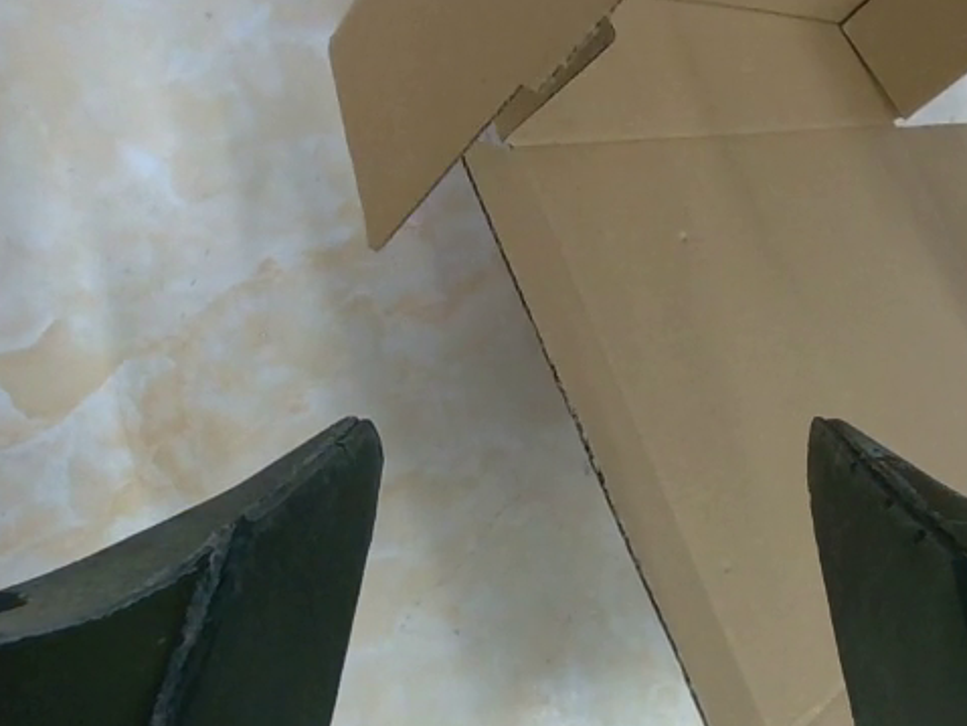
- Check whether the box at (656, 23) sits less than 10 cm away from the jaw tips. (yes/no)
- no
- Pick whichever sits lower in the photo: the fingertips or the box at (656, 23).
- the fingertips
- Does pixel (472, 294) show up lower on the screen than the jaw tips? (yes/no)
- no
